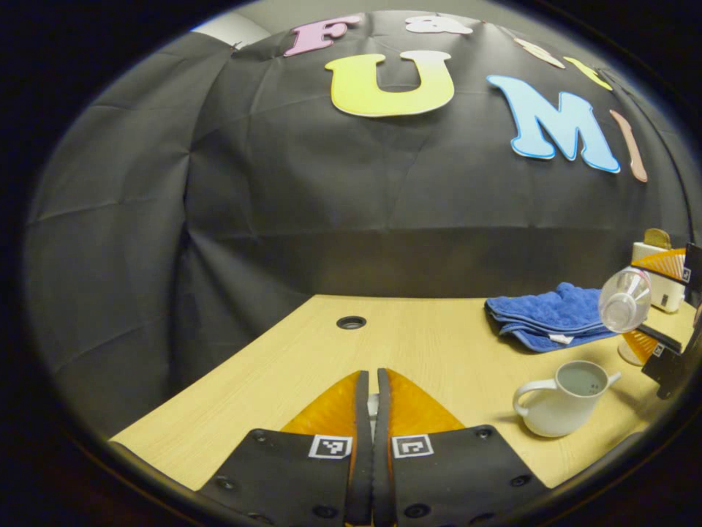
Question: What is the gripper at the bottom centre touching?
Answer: Nothing clearly visible

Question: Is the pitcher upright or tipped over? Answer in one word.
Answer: Upright

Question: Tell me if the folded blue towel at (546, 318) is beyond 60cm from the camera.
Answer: No.

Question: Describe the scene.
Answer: A light wooden table stands in front of a black cloth backdrop decorated with colourful letters. On the right are a white pitcher, a blue cloth and a white appliance, with a second orange-fingered gripper near a clear cup. Another gripper with orange fingers points forward from the bottom of the view.

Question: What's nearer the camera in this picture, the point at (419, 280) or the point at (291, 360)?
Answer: The closer one is the point at (291, 360).

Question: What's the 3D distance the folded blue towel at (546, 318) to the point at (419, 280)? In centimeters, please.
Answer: Just about 30.3cm.

